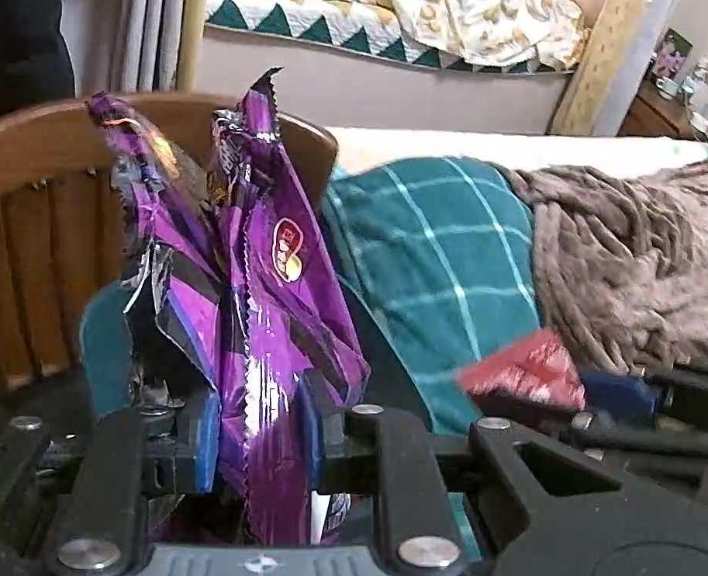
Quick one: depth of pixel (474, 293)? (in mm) 708mm.
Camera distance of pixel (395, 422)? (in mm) 100mm.
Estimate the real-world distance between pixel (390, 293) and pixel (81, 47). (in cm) 105.3cm.
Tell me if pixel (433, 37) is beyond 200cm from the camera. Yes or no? No.
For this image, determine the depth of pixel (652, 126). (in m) 2.030m.
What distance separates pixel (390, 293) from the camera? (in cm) 70.9cm.
